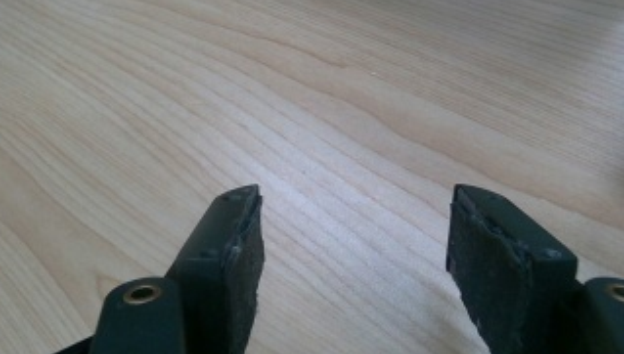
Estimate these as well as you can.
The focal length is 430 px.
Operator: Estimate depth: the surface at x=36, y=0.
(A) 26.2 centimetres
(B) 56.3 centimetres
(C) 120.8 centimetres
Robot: A
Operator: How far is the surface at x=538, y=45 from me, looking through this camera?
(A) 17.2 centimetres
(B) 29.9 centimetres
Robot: A
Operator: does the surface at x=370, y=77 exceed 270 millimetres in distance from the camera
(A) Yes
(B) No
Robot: B
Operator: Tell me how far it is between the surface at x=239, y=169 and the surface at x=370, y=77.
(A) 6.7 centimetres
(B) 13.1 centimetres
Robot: A
